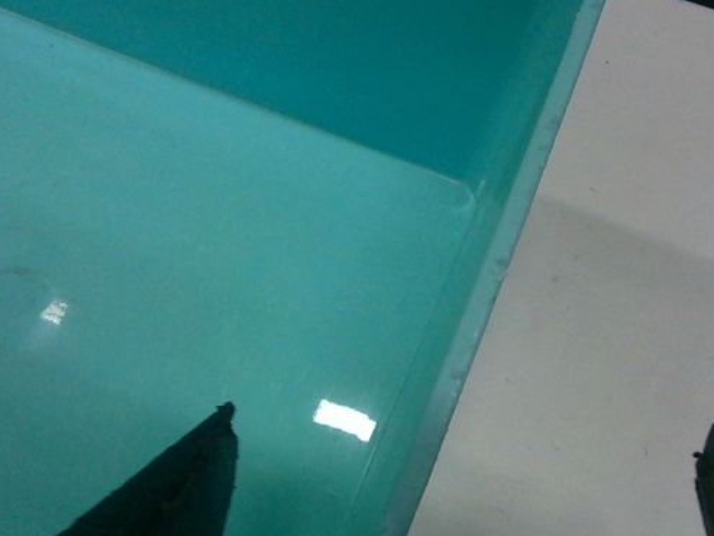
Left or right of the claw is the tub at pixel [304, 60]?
left

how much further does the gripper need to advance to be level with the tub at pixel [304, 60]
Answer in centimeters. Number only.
12.7

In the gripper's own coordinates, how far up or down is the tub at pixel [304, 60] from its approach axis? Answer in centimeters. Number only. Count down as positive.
-4.4

